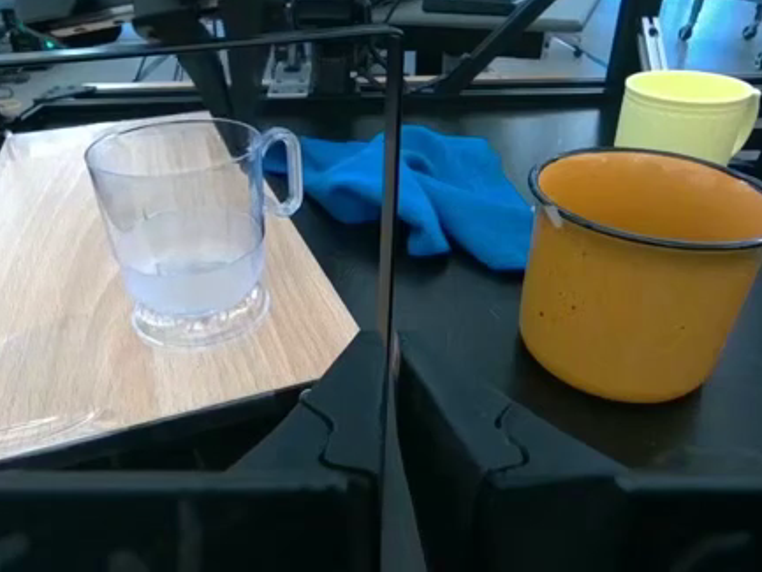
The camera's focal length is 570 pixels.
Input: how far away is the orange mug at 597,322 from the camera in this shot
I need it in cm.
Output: 26.8 cm.
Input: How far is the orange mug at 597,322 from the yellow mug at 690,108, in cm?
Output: Straight line: 24.2 cm.
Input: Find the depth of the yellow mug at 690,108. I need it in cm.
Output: Around 41.2 cm.
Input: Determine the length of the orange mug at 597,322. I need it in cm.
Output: around 13.5 cm
